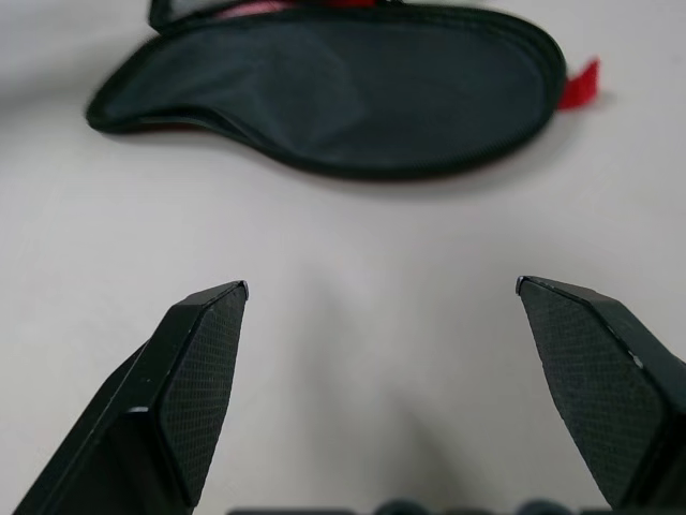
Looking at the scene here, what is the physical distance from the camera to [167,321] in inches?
2.91

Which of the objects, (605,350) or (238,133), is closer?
(605,350)

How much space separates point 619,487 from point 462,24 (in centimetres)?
30.7

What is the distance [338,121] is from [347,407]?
0.157 meters

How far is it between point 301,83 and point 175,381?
23.9 cm

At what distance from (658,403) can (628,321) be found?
0.056 feet

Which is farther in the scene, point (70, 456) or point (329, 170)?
point (329, 170)

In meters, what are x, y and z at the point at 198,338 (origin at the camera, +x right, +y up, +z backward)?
(-0.024, -0.014, -0.073)

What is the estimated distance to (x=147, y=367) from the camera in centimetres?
6.4

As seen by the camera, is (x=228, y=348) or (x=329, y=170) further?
(x=329, y=170)

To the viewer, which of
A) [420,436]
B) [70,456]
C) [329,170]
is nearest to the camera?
[70,456]

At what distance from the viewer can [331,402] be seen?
157 millimetres

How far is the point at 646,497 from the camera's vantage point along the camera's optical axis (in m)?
0.063

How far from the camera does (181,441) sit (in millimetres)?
65

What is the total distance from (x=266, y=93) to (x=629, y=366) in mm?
247

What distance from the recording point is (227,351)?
0.293 feet

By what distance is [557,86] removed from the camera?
24.2cm

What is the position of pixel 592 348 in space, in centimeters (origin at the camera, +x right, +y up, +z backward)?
(4.5, -1.6, -7.4)

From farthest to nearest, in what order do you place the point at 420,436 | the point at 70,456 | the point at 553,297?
1. the point at 420,436
2. the point at 553,297
3. the point at 70,456

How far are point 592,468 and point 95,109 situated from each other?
1.070ft

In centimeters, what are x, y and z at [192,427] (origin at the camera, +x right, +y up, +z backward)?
(-2.4, -2.8, -6.9)

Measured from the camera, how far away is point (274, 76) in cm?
27.3

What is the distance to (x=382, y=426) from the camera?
0.493 ft
